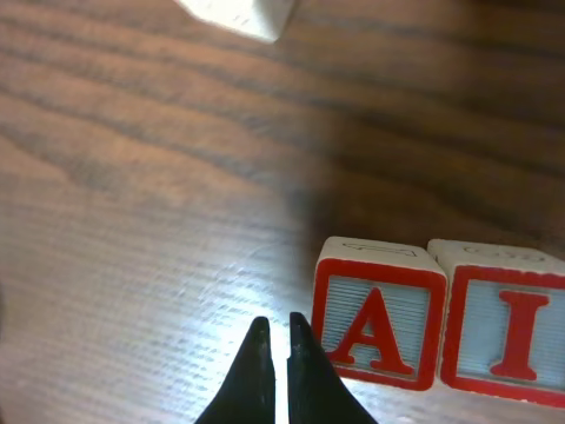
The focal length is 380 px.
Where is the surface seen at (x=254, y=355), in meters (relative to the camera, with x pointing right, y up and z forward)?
(-0.005, -0.028, 0.075)

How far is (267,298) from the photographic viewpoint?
12.5 cm

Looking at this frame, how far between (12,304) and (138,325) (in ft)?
0.180

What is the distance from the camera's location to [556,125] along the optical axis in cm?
10.5

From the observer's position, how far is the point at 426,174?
0.112 m

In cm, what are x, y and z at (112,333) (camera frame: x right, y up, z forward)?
(-6.2, -4.5, 13.7)

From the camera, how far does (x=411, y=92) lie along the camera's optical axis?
0.363ft

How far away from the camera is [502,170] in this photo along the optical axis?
10.8 centimetres

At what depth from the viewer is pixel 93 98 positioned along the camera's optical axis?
0.425 feet

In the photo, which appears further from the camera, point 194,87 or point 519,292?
point 194,87

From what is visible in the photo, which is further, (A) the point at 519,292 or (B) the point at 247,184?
(B) the point at 247,184

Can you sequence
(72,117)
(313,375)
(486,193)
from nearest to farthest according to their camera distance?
(313,375) < (486,193) < (72,117)

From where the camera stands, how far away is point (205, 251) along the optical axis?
12.7cm

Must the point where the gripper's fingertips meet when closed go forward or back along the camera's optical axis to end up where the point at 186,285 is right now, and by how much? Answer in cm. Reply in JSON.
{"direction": "forward", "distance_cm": 3.5}

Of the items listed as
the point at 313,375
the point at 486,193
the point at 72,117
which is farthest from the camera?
the point at 72,117

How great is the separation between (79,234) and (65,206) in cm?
1.2

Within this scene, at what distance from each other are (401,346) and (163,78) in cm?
10.6

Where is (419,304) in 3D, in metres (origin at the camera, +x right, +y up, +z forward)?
(0.030, -0.020, 0.085)

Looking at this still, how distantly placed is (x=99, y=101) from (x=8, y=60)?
4.1cm

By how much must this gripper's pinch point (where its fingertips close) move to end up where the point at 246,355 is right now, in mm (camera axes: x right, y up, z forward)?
(-4, 7, -21)

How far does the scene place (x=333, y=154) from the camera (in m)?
0.117

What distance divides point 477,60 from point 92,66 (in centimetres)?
12.2

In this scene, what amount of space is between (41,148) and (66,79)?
0.027 metres

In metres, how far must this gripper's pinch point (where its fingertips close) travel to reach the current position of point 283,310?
0.030

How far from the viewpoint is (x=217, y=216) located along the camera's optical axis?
125mm

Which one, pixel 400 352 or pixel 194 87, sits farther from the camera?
pixel 194 87

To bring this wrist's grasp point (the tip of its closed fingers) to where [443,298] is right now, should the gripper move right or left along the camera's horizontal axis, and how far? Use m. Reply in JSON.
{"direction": "right", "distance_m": 0.038}
